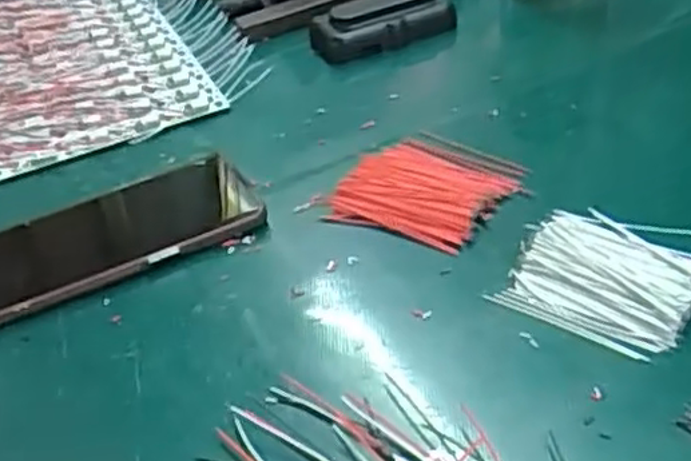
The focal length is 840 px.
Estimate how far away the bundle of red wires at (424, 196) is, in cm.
48.2
